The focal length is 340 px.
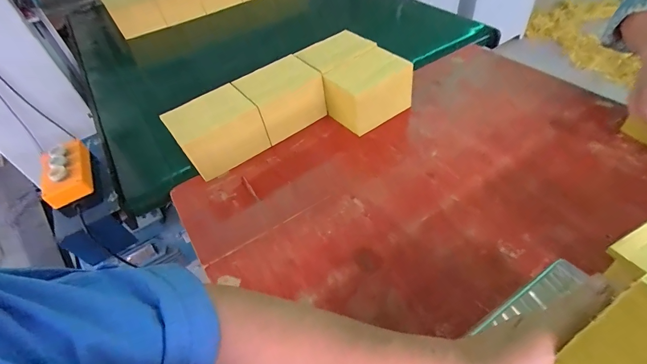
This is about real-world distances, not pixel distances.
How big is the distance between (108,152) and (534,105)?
0.981 metres

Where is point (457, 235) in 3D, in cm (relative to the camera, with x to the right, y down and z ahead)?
(22.0, 8.7, 55.1)

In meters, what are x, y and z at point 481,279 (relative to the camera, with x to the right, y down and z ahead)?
(0.234, 0.145, 0.499)

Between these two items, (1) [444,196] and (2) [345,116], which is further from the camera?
(2) [345,116]

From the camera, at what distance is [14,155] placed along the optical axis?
104.7 centimetres

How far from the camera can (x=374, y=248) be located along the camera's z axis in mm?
550

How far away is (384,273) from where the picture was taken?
51.9 centimetres

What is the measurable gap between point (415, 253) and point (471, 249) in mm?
87

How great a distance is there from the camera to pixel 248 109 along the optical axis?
66.2 centimetres

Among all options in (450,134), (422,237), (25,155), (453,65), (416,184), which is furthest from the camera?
(25,155)

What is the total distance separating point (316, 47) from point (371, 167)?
33.5 centimetres

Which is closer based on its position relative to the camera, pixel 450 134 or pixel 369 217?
pixel 369 217

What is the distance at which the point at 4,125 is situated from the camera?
39.77 inches

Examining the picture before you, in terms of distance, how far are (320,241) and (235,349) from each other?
312 mm

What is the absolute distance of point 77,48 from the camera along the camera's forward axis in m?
1.218

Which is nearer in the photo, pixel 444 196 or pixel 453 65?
pixel 444 196

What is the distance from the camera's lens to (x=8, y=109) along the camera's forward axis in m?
0.978

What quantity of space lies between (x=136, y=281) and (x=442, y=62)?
2.997 feet

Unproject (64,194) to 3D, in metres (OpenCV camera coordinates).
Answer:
(-0.459, 0.023, 0.597)

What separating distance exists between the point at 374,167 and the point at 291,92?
23.5cm

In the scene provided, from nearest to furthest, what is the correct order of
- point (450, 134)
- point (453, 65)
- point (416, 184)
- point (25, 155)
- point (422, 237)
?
point (422, 237), point (416, 184), point (450, 134), point (453, 65), point (25, 155)

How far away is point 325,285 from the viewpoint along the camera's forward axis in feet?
1.688

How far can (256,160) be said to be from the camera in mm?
717
